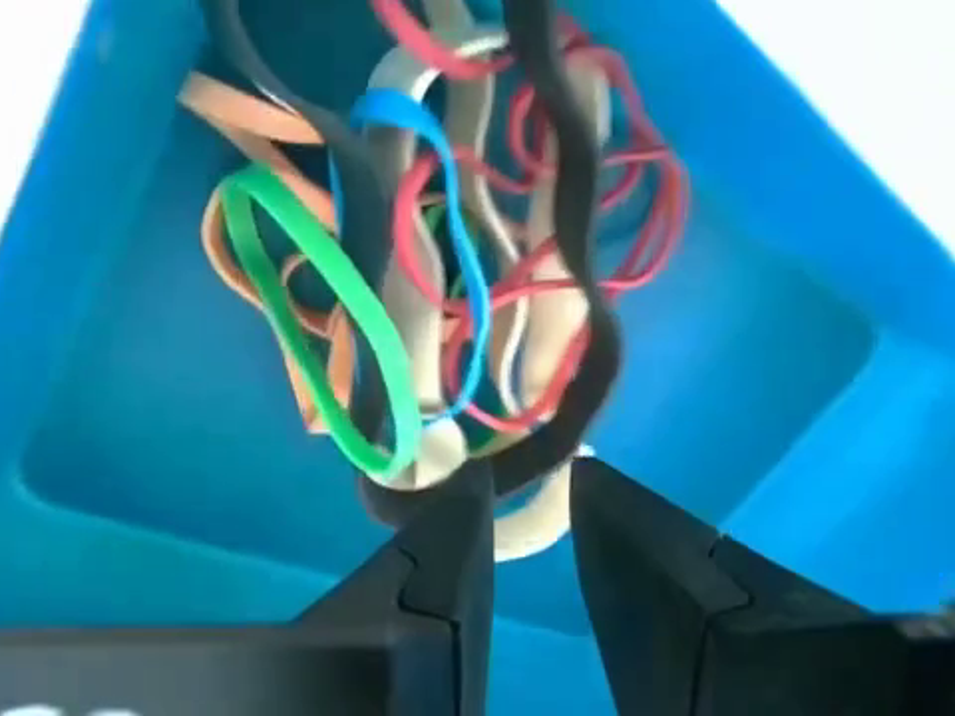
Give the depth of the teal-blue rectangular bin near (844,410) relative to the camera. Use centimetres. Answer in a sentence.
I'd estimate 23.5 centimetres.
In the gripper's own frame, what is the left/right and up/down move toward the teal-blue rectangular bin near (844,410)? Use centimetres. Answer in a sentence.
Go 12.8 centimetres to the right and 4.1 centimetres down.
